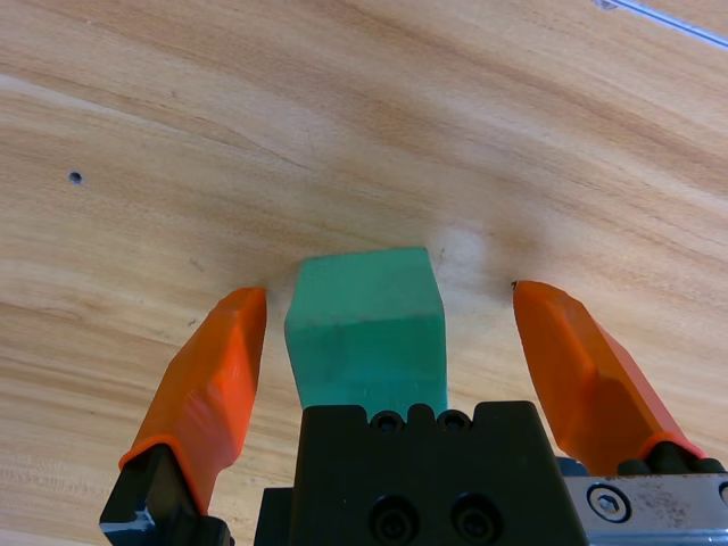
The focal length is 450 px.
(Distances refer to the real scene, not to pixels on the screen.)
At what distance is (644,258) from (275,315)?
0.127m

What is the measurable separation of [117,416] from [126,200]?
9.6 centimetres

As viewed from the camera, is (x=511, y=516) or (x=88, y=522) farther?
(x=88, y=522)

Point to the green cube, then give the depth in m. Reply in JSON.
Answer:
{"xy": [364, 330], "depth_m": 0.110}

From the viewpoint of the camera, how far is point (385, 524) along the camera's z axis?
0.215 feet

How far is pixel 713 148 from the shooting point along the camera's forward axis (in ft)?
0.429

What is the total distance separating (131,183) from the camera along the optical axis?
13.6 cm

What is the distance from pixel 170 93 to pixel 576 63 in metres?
0.112

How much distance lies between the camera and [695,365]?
0.553ft

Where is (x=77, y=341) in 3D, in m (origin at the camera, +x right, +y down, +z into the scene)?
(-0.106, 0.024, 0.165)

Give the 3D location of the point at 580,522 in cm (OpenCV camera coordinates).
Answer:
(3.0, 3.4, 6.2)

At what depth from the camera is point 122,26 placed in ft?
0.383

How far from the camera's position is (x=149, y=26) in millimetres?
117

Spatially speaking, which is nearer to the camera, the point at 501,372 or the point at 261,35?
the point at 261,35

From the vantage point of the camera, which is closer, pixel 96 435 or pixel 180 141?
pixel 180 141

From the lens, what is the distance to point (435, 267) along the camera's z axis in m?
0.150

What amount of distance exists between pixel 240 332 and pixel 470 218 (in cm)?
7.8

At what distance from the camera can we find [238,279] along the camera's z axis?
0.152 m
